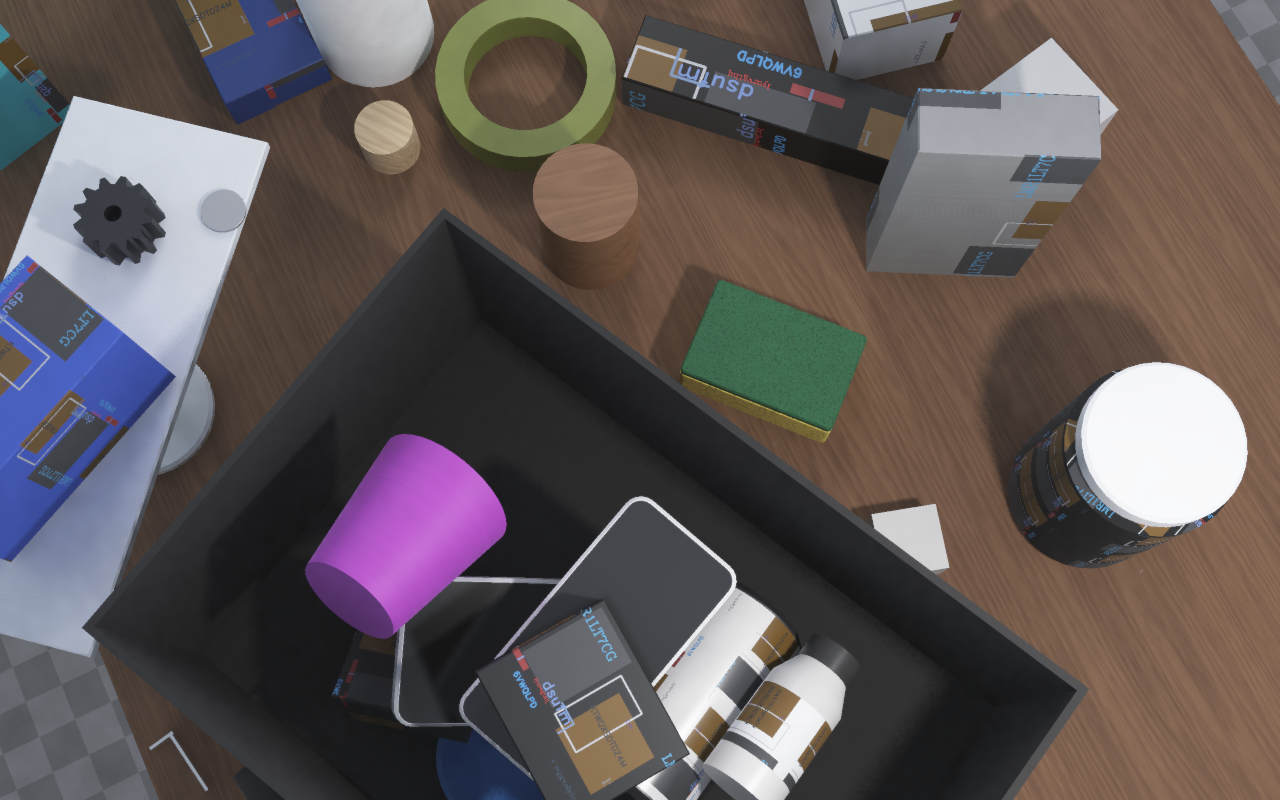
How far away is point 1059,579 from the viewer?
84.5 cm

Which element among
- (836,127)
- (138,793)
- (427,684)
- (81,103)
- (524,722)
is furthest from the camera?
(138,793)

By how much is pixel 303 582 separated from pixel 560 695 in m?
0.22

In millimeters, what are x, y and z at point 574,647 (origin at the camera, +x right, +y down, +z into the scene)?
(-31, 117, 694)

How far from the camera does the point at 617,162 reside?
0.82 meters

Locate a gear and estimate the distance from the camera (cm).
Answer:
(119, 220), 76.1 cm

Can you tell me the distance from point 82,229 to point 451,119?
23.3 centimetres

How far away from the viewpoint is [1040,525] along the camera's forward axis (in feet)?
2.66

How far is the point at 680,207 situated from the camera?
902 mm

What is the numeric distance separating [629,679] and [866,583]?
0.501ft

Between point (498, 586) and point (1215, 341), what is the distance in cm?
45.6

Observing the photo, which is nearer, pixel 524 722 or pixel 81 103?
pixel 524 722

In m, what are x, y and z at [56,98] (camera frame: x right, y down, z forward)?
(-0.356, -0.184, 0.894)

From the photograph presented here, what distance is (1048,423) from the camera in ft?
2.63

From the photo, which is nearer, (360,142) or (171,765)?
(171,765)

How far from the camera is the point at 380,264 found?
894 millimetres

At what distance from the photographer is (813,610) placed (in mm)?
838

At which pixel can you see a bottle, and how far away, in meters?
(784,723), 0.716 meters

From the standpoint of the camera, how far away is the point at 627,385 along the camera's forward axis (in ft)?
2.50
